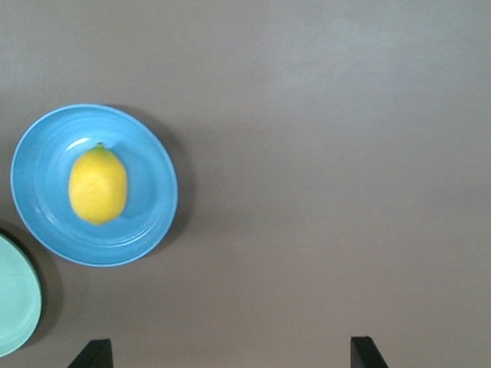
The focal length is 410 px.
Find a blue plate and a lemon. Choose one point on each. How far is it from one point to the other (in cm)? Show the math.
Blue plate: at (148, 214), depth ≈ 49.9 cm
Lemon: at (96, 185), depth ≈ 44.0 cm
Offset across the image ≈ 5.4 cm
Depth offset = 49.9 - 44.0 = 5.9 cm
Straight-line distance = √(offset across the image² + depth offset²) = √(5.4² + 5.9²) = 8.0 cm
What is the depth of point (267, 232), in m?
0.51
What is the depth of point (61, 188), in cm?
49.4
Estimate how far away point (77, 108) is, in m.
0.46
